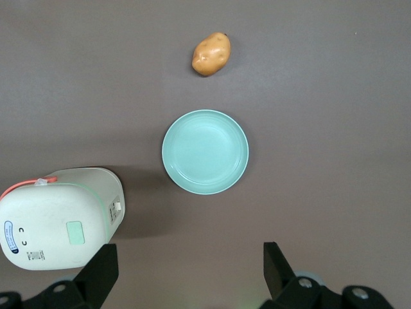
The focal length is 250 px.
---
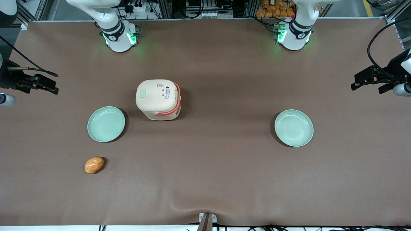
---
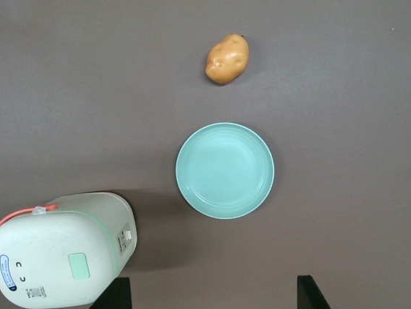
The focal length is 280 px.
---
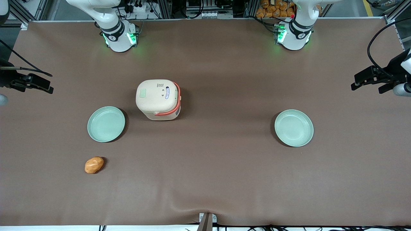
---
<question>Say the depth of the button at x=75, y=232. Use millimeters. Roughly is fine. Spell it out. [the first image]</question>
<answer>four hundred thirty-five millimetres</answer>
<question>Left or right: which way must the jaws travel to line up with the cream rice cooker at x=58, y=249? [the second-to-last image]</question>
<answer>left</answer>
